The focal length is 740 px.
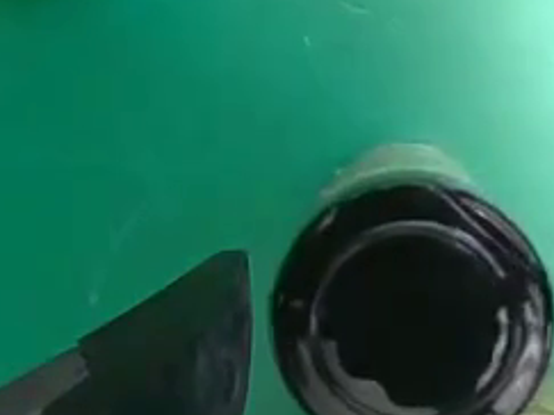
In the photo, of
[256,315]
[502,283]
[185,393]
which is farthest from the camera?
[256,315]

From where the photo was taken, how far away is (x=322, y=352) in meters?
0.11

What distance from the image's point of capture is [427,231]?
0.11 metres

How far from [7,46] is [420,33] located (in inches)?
4.79

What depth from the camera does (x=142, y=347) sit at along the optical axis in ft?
0.25

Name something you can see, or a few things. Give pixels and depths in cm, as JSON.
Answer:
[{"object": "dark-lidded jar", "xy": [409, 318], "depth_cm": 11.1}]

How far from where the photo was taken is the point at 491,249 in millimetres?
110

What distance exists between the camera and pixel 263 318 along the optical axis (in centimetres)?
23.0

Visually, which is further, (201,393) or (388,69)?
(388,69)

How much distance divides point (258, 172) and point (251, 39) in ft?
0.13

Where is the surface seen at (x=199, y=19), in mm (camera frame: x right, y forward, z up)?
(-22, 218, 55)

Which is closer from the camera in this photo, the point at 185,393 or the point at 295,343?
the point at 185,393

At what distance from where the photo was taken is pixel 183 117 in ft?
0.73

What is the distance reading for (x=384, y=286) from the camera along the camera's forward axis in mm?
112

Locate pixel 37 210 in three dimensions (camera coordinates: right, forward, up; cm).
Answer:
(-7.1, 23.4, -0.1)

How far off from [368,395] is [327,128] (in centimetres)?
11.5

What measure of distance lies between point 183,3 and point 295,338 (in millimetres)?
133

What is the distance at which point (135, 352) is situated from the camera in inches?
3.03
